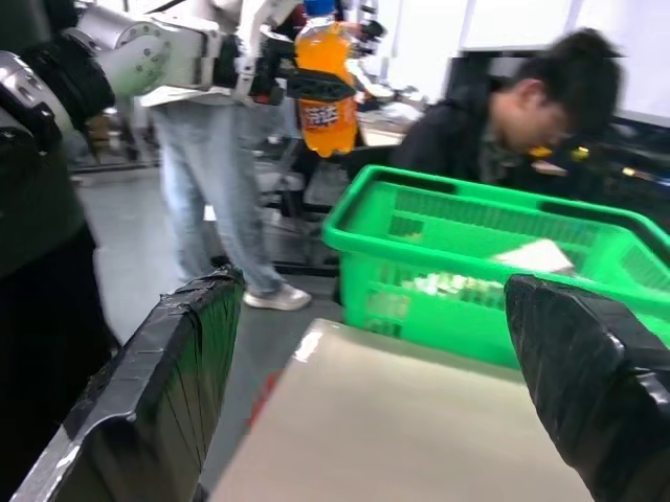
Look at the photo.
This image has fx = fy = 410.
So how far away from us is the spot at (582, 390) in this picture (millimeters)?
approx. 70 mm
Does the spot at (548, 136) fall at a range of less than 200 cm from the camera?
yes
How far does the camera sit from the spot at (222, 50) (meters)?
approx. 0.399 m
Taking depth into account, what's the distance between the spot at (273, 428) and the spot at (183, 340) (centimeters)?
approx. 33.2 cm
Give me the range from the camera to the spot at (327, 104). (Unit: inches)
approx. 17.8 in
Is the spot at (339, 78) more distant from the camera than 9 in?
yes
